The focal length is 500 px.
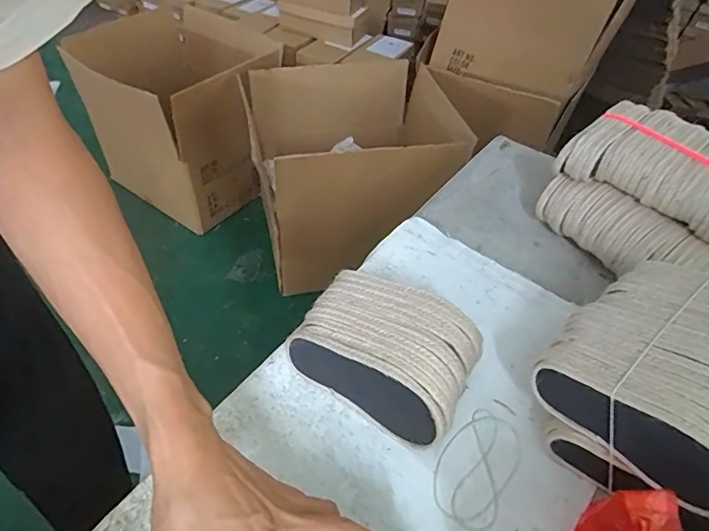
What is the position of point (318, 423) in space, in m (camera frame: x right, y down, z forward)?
(-0.035, 0.150, 0.476)

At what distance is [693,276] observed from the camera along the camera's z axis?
46.5cm

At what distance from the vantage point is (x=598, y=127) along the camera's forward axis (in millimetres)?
607

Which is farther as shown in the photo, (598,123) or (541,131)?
(541,131)

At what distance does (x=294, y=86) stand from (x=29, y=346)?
3.400 feet

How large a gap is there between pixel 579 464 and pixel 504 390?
91 mm

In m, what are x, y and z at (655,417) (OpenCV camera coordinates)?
(0.218, 0.110, 0.366)

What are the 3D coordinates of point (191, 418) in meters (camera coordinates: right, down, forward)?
(-0.107, 0.100, 0.328)

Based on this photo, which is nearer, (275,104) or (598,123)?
(598,123)

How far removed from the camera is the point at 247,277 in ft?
4.714

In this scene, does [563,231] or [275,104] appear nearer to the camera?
[563,231]

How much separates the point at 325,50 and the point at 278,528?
1.423 meters

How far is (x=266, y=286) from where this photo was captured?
1416 mm

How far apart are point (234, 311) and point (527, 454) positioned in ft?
3.238

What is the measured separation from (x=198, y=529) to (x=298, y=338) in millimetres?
204

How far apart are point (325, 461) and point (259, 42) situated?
1.347m

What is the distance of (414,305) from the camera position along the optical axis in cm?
48.9

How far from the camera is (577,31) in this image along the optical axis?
1185mm

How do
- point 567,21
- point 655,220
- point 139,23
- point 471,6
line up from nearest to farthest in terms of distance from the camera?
1. point 655,220
2. point 567,21
3. point 471,6
4. point 139,23

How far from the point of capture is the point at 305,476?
44.8cm

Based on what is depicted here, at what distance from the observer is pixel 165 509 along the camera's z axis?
0.311 m

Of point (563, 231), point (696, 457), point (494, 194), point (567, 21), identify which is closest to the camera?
point (696, 457)

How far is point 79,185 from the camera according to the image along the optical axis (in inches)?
12.75
